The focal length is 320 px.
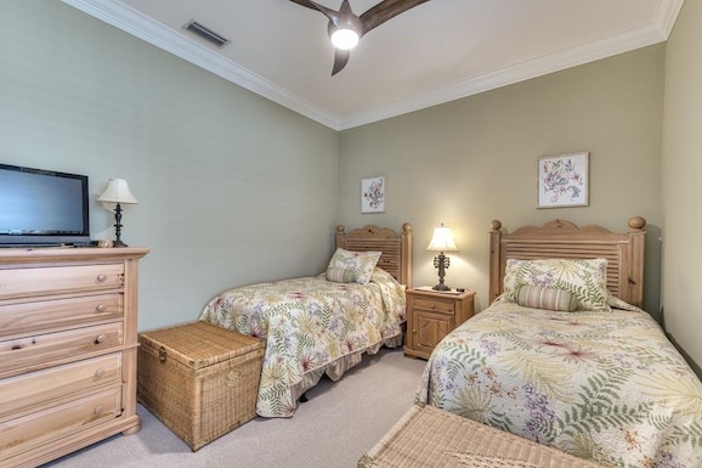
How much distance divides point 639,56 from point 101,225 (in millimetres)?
4259

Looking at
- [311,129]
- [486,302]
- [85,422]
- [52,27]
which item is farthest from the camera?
[311,129]

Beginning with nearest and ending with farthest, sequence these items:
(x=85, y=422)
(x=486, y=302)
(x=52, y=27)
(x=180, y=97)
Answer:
1. (x=85, y=422)
2. (x=52, y=27)
3. (x=180, y=97)
4. (x=486, y=302)

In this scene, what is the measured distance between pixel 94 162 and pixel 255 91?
1.69 m

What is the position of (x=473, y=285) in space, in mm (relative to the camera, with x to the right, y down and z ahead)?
(1253, 531, 3390)

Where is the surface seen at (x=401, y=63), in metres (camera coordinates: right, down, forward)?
(0.46, -1.57, 3.07)

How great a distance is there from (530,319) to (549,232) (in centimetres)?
124

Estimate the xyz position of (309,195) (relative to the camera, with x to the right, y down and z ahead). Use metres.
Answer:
(-0.53, -0.48, 4.01)

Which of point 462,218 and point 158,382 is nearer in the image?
point 158,382

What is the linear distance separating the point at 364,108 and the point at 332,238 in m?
1.71

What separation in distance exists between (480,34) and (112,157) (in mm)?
2960

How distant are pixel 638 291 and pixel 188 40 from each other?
408cm

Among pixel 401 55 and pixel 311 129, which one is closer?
pixel 401 55

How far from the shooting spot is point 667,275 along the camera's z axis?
239cm

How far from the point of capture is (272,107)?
3535mm

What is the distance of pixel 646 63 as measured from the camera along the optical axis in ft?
8.70

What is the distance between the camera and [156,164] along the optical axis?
2.55 metres

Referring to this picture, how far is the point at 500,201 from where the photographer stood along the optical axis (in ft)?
10.7

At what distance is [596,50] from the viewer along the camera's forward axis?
111 inches

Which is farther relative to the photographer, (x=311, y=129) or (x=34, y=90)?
(x=311, y=129)

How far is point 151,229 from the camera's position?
8.19 feet

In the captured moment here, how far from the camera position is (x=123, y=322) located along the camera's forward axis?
1.89 metres

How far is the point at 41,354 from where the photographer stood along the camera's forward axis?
1591mm
